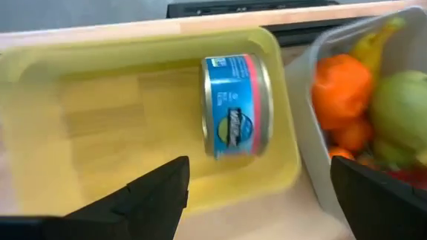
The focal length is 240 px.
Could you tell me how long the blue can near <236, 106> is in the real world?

0.070 m

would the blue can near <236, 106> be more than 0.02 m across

Yep

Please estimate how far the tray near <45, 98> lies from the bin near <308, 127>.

0.223 m

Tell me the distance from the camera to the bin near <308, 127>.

0.221 m

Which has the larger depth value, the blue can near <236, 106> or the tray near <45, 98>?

The tray

